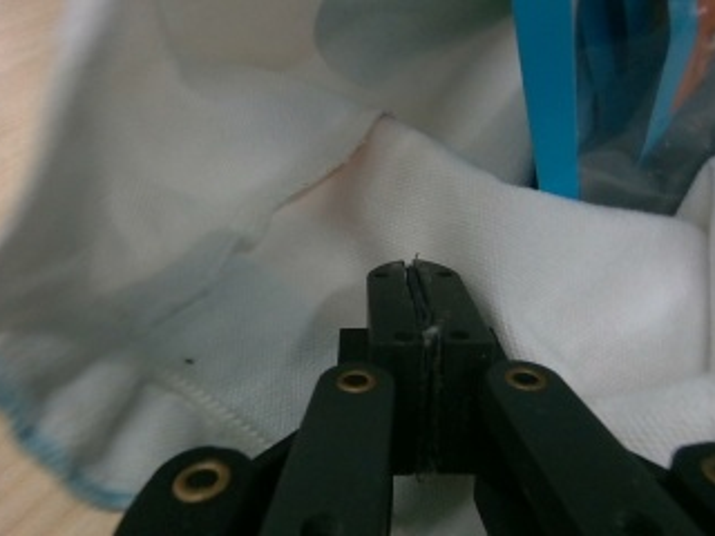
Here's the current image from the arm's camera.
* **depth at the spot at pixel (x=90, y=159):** 176 mm
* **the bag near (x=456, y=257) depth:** 123 mm
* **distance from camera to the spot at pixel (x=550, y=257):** 111 mm
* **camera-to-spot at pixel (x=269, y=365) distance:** 121 mm
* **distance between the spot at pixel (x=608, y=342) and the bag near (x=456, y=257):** 40 mm
